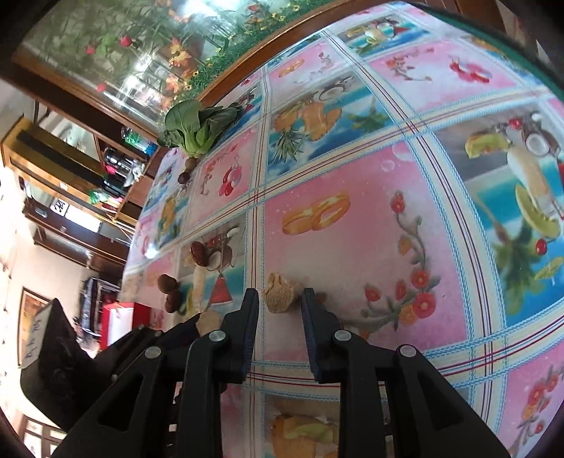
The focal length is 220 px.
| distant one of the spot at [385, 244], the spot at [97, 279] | The spot at [97, 279]. |
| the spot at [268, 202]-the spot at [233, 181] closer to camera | The spot at [268, 202]. |
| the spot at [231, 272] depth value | 175 millimeters. |
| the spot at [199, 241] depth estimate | 229 millimeters. |
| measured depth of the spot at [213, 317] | 157 millimeters. |
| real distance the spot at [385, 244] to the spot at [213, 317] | 133 millimeters. |
